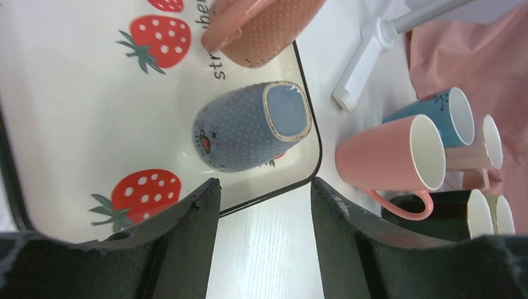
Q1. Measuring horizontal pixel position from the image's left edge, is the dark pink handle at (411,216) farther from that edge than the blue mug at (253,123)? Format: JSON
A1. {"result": "yes"}

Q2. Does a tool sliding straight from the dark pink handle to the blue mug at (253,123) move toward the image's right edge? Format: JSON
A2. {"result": "no"}

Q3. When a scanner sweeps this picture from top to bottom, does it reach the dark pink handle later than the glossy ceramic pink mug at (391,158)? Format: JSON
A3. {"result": "yes"}

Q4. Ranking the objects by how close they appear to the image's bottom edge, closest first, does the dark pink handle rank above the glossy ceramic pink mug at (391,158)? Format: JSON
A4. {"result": "yes"}

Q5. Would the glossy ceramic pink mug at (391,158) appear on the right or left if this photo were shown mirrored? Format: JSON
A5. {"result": "left"}

